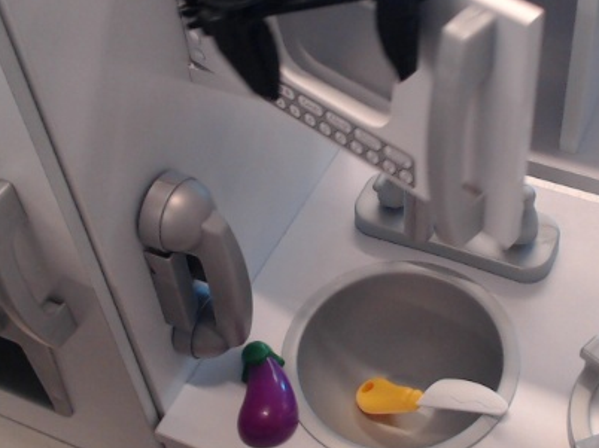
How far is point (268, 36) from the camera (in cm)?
38.2
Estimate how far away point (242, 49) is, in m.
0.355
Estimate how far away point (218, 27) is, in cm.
34.6
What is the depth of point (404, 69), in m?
0.365
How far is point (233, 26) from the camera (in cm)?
34.5
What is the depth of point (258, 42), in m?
0.366
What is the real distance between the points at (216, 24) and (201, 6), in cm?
0.9
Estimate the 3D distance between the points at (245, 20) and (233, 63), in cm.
2.2
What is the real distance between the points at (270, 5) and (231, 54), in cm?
2.5
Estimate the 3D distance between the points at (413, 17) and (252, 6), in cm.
6.3
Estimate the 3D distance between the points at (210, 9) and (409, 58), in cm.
7.9
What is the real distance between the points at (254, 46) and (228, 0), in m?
0.022
